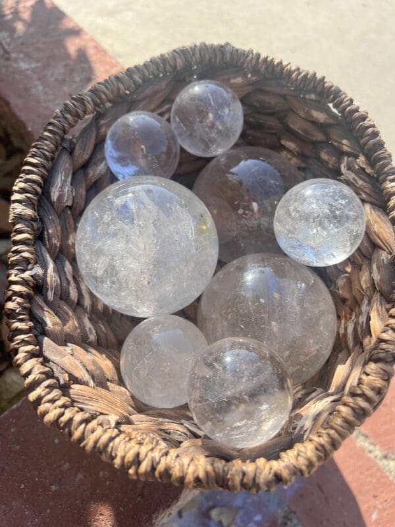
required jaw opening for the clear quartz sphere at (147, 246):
3.3 inches
